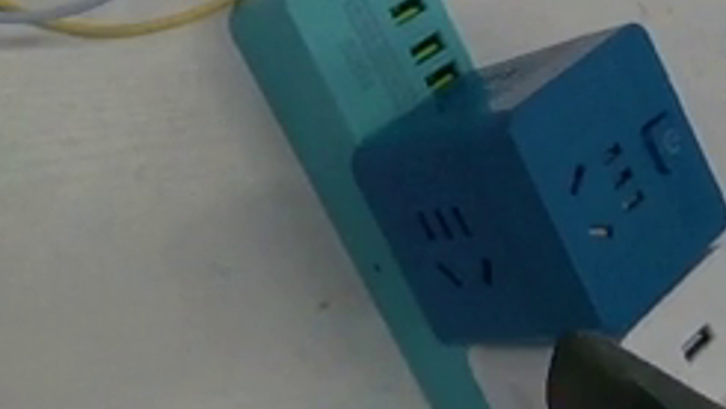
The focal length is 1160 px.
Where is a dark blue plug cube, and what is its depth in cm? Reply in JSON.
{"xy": [543, 200], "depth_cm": 25.5}
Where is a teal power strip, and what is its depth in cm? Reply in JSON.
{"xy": [348, 42], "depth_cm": 31.1}
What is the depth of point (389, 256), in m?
0.321
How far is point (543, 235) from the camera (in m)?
0.259
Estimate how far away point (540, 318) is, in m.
0.272
